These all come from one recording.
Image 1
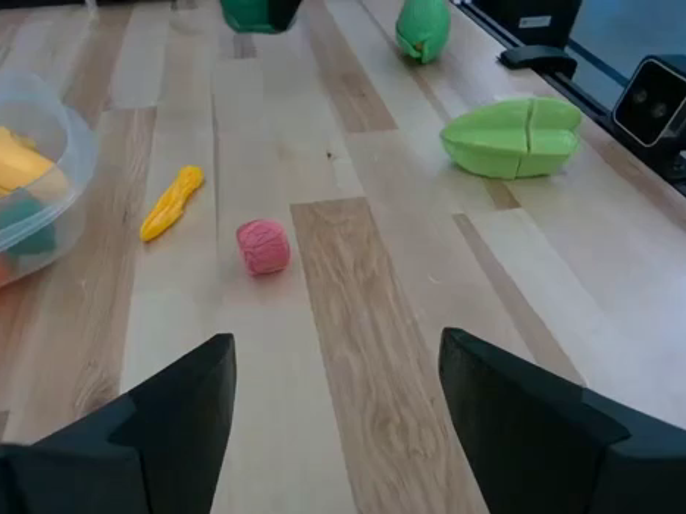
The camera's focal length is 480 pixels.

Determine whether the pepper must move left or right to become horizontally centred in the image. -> right
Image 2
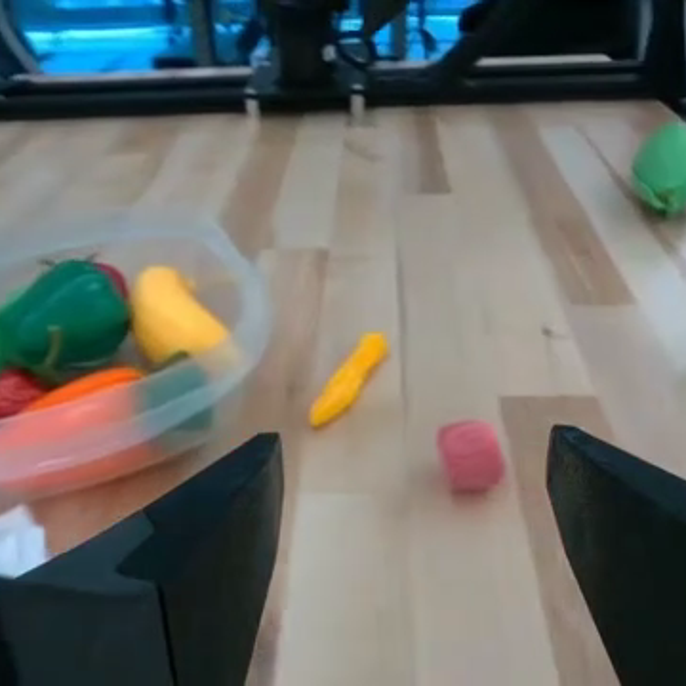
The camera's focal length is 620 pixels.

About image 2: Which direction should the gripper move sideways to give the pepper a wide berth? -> right
